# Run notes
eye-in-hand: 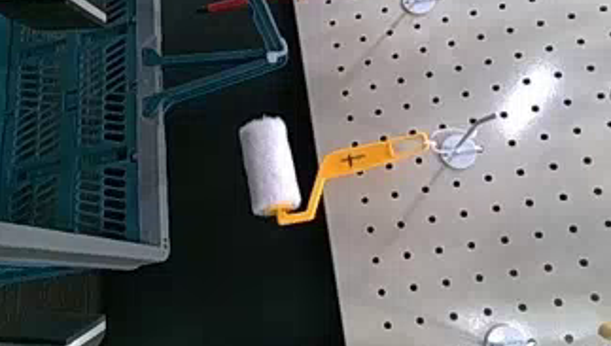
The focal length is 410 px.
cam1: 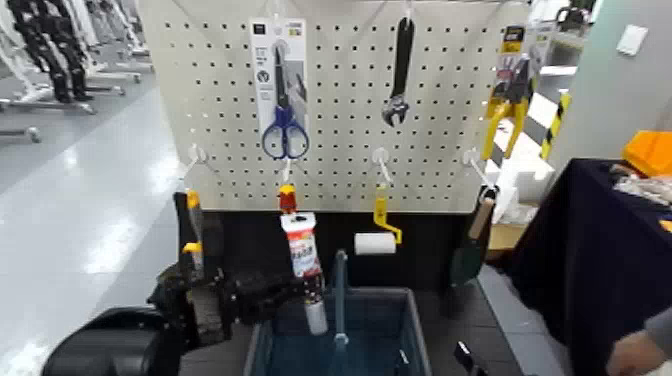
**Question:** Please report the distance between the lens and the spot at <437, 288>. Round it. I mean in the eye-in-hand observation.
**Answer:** roughly 37 centimetres

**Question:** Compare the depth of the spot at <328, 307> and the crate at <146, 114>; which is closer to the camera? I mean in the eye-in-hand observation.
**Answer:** the crate at <146, 114>

